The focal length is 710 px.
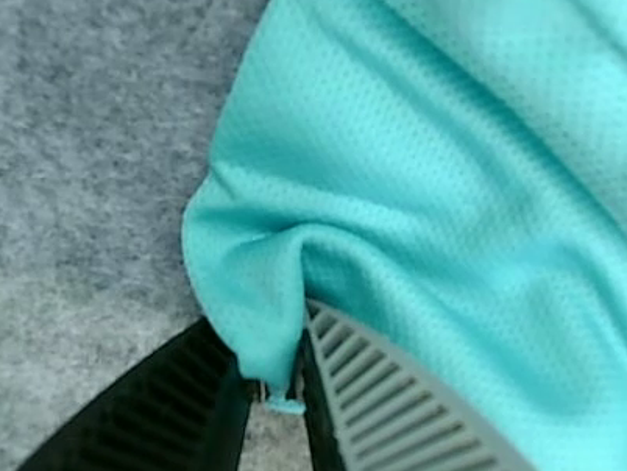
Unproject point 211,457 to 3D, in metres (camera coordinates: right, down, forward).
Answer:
(-0.014, 0.030, 0.099)

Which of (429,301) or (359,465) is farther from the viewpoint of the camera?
(429,301)

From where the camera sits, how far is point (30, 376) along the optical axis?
0.142m

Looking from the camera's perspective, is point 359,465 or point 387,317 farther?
point 387,317

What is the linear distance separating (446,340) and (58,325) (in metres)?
0.073

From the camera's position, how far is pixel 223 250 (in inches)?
4.82

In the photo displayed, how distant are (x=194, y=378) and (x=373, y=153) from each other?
0.151 feet

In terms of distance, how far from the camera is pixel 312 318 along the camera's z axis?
0.122 m

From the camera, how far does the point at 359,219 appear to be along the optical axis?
124 mm

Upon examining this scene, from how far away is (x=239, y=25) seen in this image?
0.373 feet

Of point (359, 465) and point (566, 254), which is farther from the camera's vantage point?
point (566, 254)

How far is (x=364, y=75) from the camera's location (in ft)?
0.373

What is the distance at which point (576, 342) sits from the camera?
0.437 ft

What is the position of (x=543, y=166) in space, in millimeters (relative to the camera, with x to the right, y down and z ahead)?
(40, -12, 122)

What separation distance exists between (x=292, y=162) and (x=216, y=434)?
0.045m

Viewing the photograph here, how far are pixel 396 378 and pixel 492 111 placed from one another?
1.85 inches

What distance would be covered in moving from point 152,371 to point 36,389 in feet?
0.169

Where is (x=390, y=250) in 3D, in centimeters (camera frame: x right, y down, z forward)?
(1.4, 0.3, 12.7)

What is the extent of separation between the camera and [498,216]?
12.6 centimetres

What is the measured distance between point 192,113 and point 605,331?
0.280 feet

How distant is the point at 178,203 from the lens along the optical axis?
0.126 meters
